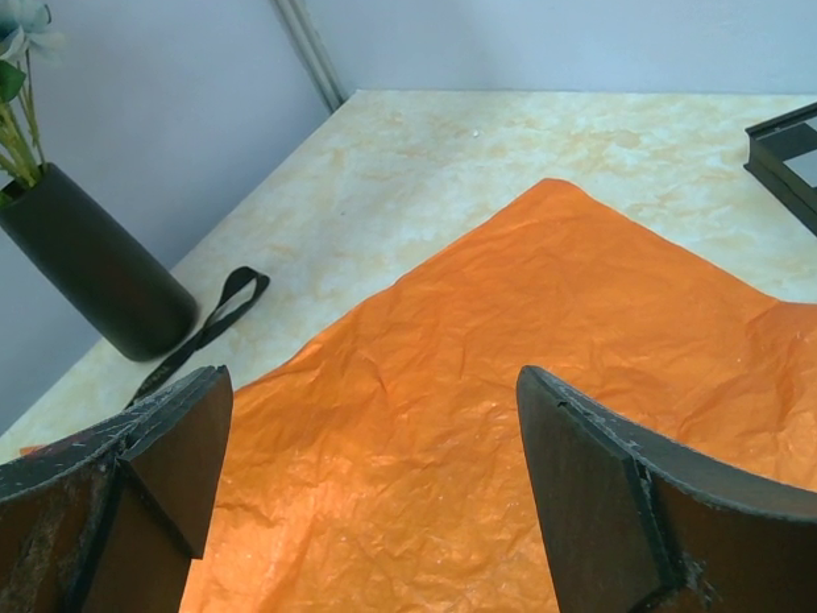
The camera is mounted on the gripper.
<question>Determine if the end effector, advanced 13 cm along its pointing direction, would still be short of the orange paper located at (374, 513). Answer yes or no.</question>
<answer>No</answer>
